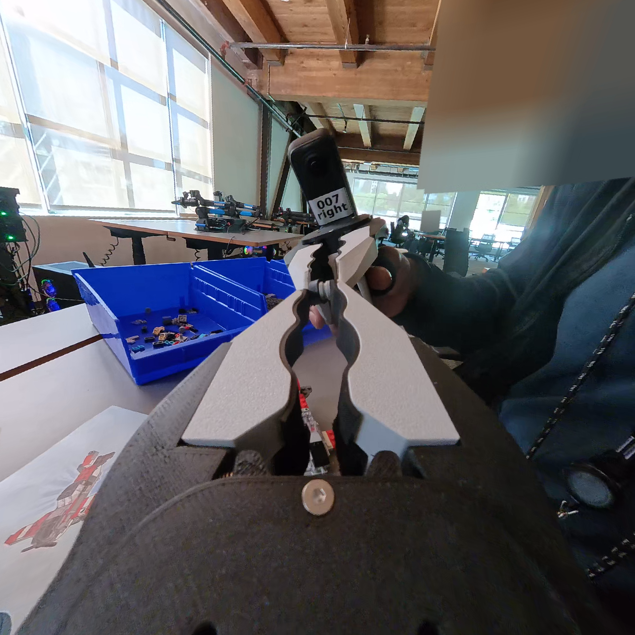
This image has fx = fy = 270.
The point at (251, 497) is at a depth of 5.0 cm.
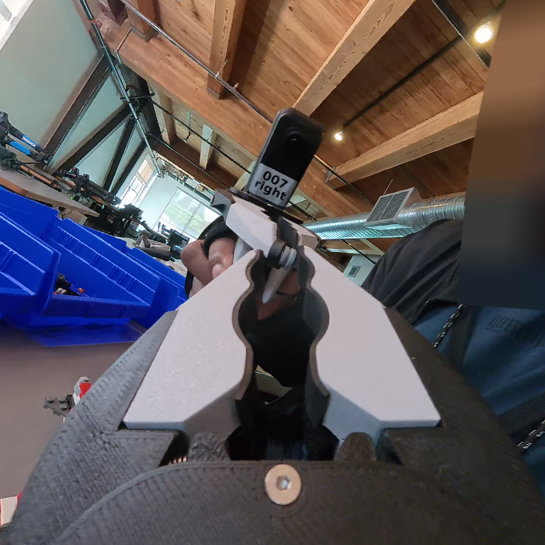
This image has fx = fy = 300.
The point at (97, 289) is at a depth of 56.9 cm.
